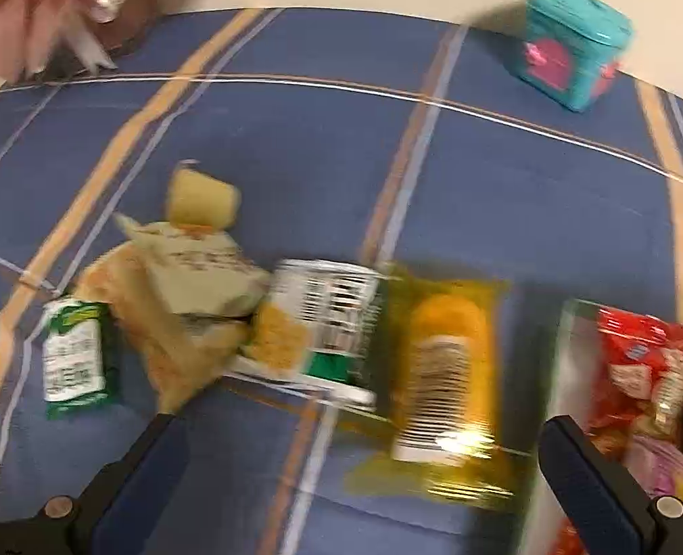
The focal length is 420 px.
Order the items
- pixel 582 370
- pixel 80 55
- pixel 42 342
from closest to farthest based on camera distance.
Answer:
pixel 582 370 → pixel 42 342 → pixel 80 55

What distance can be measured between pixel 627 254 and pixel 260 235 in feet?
0.753

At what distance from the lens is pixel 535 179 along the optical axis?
24.9 cm

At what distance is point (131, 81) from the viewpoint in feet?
1.162

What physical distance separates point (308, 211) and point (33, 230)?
0.757ft

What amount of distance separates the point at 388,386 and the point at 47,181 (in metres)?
0.332

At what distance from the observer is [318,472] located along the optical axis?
0.584 ft

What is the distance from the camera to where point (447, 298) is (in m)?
0.171

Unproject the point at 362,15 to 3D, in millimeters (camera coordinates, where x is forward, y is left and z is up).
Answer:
(374, -19, 275)

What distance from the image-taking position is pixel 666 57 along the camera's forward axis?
0.285m

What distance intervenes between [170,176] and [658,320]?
31.3cm

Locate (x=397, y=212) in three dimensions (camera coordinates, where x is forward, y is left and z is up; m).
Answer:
(0.242, -0.033, 0.039)

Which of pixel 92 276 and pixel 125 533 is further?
pixel 92 276

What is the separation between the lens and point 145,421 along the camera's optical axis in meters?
0.194

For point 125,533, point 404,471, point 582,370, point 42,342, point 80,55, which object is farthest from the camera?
point 80,55

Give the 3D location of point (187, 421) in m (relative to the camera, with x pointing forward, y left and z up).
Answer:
(0.193, 0.079, -0.072)

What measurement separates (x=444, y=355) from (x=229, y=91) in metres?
0.283

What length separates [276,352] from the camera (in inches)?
7.23

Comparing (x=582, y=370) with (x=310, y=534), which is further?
(x=582, y=370)

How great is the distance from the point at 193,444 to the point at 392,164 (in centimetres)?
20.2

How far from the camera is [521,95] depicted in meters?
0.296

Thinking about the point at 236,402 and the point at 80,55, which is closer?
the point at 236,402

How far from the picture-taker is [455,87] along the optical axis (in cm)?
29.9
